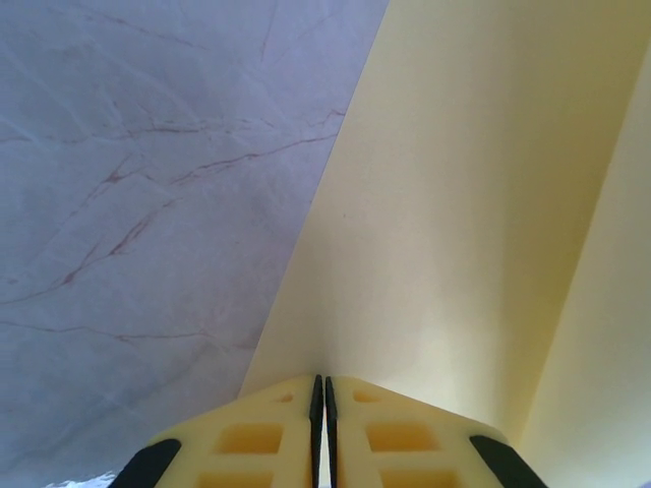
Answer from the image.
(1) Between pixel (555, 191) and pixel (260, 220), which is further from where the shot was taken?
Solution: pixel (555, 191)
(2) depth from camera for pixel (376, 191)
Use inches. Leave out the unit.
Solution: 3.2
(3) Determine the distance from pixel (540, 58) to pixel (370, 282). Use inches. Leave out the unit.
Solution: 2.4
